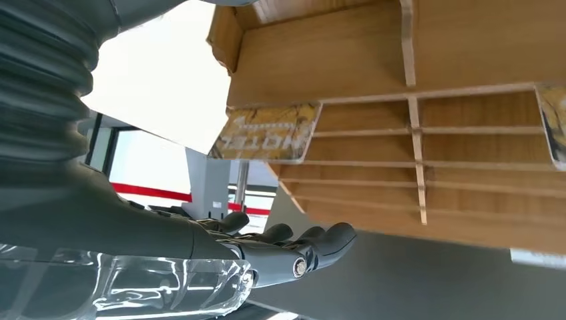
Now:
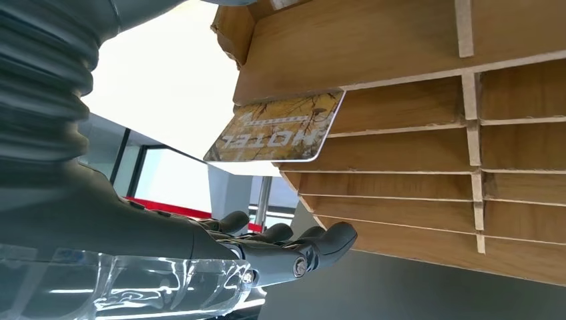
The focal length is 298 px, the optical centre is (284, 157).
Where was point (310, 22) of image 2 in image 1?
[292, 40]
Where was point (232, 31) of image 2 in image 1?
[224, 42]
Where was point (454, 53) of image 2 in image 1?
[403, 82]
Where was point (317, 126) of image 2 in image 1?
[301, 133]
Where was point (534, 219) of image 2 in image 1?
[461, 197]
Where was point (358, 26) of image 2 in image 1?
[332, 49]
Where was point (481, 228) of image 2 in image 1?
[423, 205]
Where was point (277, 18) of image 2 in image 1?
[264, 32]
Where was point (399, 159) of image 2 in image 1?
[362, 153]
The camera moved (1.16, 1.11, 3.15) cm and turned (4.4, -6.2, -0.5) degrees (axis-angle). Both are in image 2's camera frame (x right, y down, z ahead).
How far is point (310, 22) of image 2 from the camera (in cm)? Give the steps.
Match in image 1: (292, 40)
Lens distortion: small
Without the rotation = (292, 40) rotated by (-4.4, 6.2, 0.5) degrees = (325, 65)
Shift in y = 65 − 22 = 43 px
Pixels from centre = 65 − 157 = -92 px
Depth = (focal length × move down − pixels from centre × move ahead) / shift = (298 × 1.11 − (-92) × 3.15) / 43 = (330.78 − (-289.8)) / 43 = 620.58 / 43 = 14.4 cm
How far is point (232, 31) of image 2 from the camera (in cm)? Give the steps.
Match in image 1: (224, 42)
Lens distortion: small
Without the rotation = (224, 42) rotated by (-4.4, 6.2, 0.5) degrees = (259, 69)
Shift in y = 69 − 31 = 38 px
Pixels from centre = 69 − 157 = -88 px
Depth = (focal length × move down − pixels from centre × move ahead) / shift = (298 × 1.11 − (-88) × 3.15) / 38 = (330.78 − (-277.2)) / 38 = 607.98 / 38 = 16.0 cm
